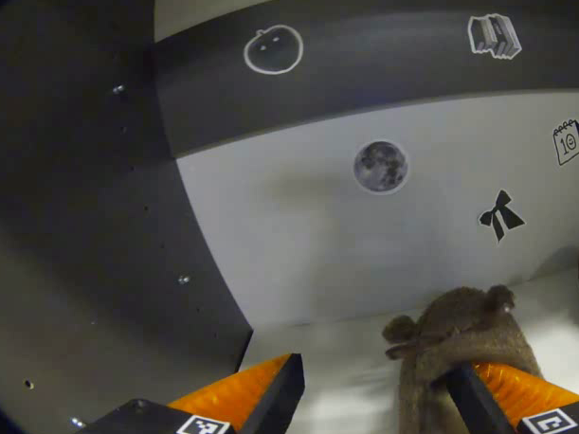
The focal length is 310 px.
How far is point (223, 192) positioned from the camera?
245mm

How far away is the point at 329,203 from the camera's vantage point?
0.231m

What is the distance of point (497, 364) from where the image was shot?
9.7 centimetres

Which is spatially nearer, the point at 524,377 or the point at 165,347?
the point at 524,377

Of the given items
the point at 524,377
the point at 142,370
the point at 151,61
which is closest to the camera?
the point at 524,377

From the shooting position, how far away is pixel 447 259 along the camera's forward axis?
0.755ft

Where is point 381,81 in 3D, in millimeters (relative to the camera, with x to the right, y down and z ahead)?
(59, -109, 185)

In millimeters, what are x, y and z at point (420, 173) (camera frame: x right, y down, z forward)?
(95, -37, 206)

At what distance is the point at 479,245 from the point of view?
0.219 metres

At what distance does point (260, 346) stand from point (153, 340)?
134 mm

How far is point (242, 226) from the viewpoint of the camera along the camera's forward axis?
254 mm

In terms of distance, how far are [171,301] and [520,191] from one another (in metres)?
0.285

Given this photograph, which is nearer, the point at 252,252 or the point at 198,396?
the point at 198,396

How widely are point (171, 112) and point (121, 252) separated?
13.4 cm

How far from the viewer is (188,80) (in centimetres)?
21.3

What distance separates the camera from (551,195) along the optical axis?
0.185 meters

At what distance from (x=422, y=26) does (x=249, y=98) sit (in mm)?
139

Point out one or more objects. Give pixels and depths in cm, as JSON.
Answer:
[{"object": "grey back panel", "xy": [418, 182], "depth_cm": 20.9}]
